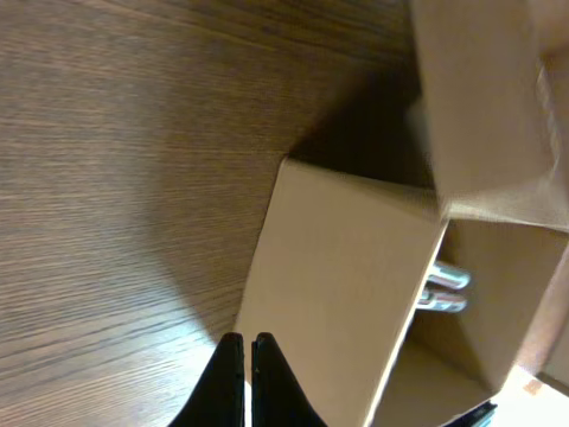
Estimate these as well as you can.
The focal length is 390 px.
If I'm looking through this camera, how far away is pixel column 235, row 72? 0.185 m.
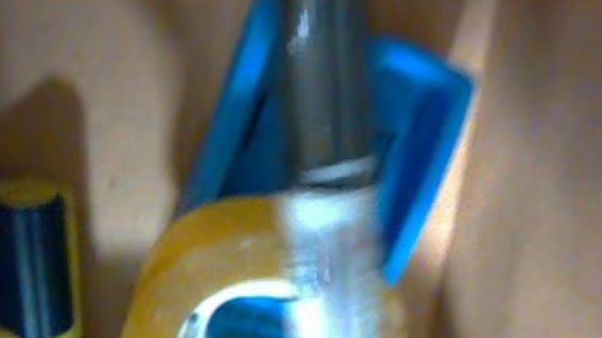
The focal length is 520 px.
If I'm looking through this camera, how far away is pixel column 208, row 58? 0.126 m.
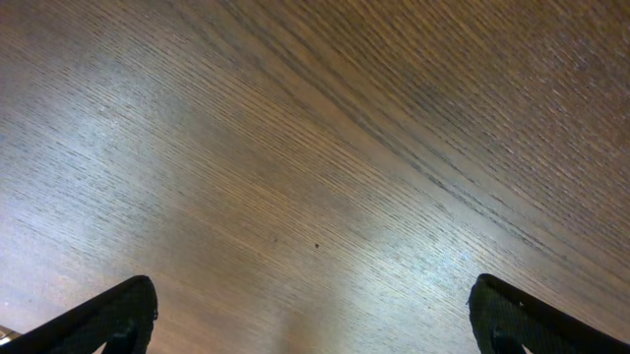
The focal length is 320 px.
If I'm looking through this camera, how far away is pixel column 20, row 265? 0.268 m.
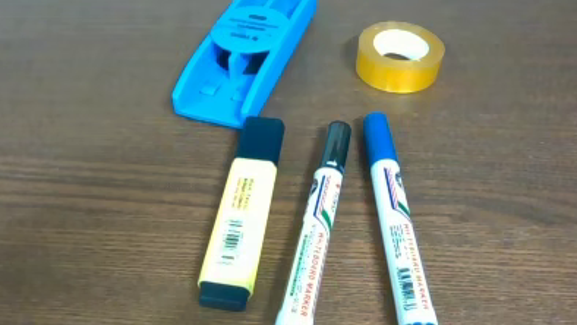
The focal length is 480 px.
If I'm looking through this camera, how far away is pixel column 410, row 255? 0.225 m.
